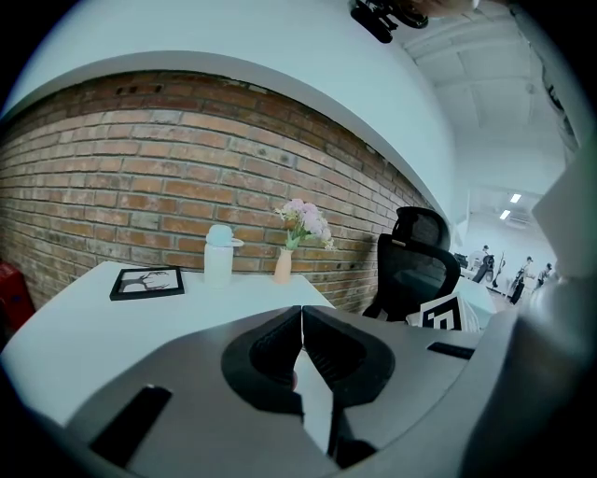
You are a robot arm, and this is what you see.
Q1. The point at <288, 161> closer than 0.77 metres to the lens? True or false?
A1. True.

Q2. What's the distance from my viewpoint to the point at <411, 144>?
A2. Roughly 0.584 metres.

